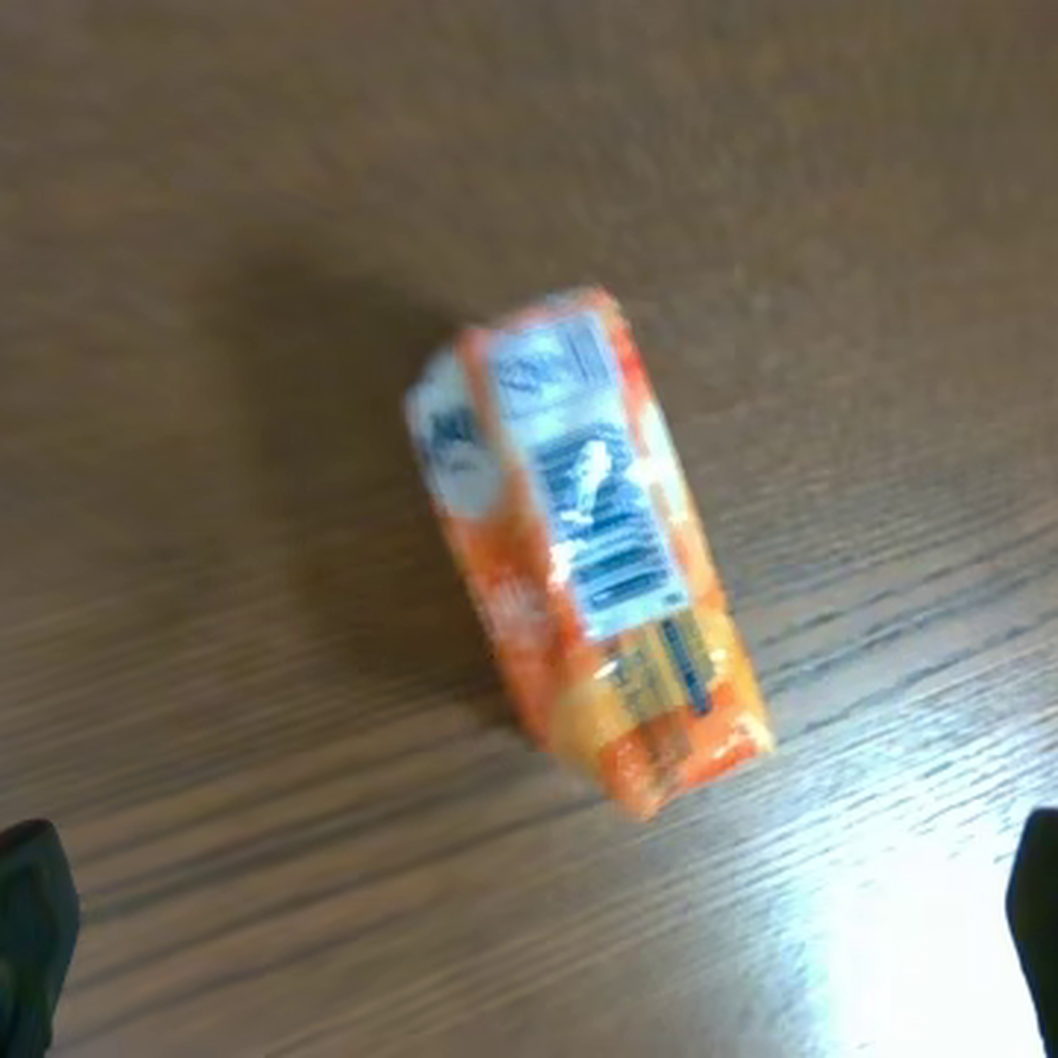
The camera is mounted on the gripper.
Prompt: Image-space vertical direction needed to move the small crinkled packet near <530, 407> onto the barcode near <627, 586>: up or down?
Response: Down

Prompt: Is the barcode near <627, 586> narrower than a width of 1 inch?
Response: Yes

